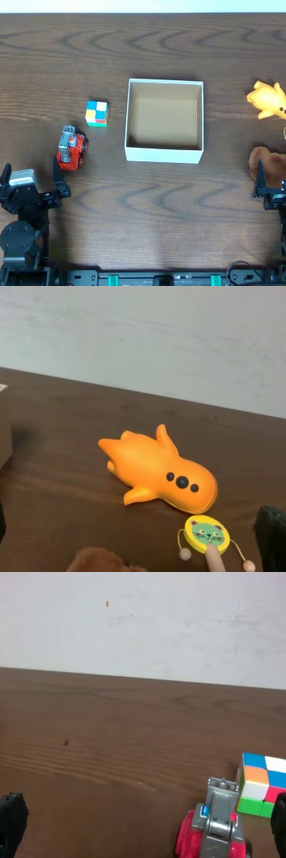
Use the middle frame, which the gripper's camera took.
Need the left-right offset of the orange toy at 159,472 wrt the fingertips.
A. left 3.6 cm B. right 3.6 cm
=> B. right 3.6 cm
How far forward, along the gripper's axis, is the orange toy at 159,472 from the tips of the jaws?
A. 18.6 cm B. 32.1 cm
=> A. 18.6 cm
